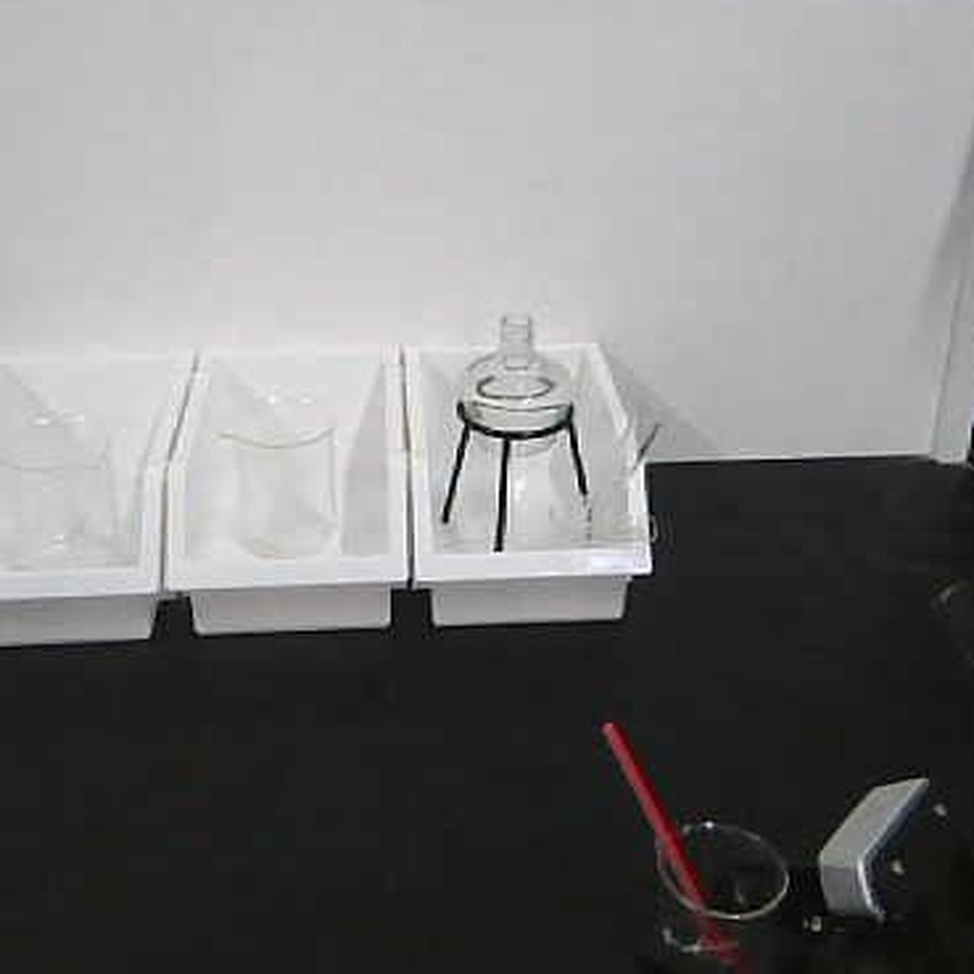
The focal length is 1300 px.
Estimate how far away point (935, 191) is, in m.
1.00
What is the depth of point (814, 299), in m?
1.02
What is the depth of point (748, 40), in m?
0.94
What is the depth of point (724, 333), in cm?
102.7
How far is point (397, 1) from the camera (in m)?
0.91
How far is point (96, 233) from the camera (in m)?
0.96
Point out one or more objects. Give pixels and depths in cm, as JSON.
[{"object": "clear round-bottom flask", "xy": [513, 402], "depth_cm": 90.2}, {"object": "black wire flask stand", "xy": [502, 476], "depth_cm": 103.2}]
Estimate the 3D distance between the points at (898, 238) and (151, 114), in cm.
57.5
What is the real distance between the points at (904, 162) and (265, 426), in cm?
53.1
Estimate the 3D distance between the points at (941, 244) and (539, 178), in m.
0.33
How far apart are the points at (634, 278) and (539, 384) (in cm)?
15.8
